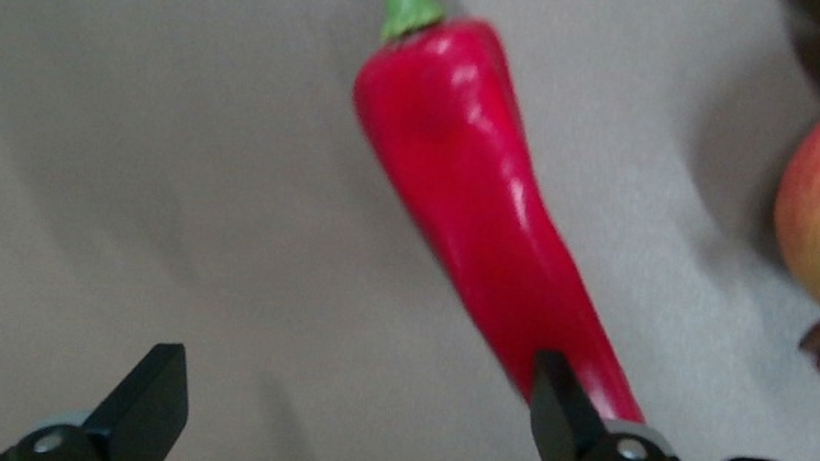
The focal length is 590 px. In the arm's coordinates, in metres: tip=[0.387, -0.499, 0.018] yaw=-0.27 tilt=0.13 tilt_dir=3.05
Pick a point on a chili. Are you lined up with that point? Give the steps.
Chili: pixel (472, 178)
Spot straight below the gripper: (374, 347)
Error right in the image ≈ 0.032 m
Error up in the image ≈ 0.059 m
Image right, in the arm's axes = (cos(yaw), sin(yaw)) = (cos(-0.27), sin(-0.27)) = (0.964, -0.267)
Image up, in the arm's axes = (-sin(yaw), cos(yaw)) = (0.267, 0.964)
Move = error right × image right + error up × image up = 0.032 × (0.964, -0.267) + 0.059 × (0.267, 0.964) = (0.047, 0.048) m
Goal = tip + move = (0.387, -0.499) + (0.047, 0.048) = (0.434, -0.451) m
Distance to move = √(0.047² + 0.048²) = 0.067 m
Lined up (within 0.02 m)? 0.067 ≥ 0.02, so no
